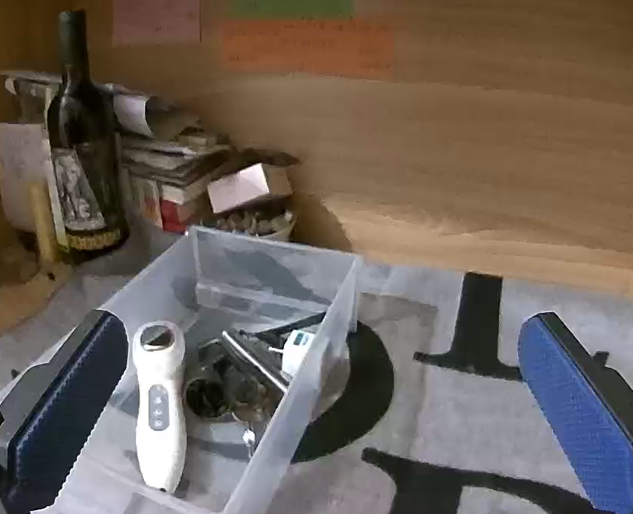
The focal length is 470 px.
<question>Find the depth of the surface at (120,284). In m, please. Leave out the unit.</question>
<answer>0.463</answer>
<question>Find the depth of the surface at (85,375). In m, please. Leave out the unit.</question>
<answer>0.089</answer>
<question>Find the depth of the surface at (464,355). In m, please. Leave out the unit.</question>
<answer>0.385</answer>
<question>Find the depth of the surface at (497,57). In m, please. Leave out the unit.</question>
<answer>0.413</answer>
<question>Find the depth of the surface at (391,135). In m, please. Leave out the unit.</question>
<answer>0.489</answer>
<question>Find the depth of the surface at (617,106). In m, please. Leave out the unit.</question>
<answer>0.388</answer>
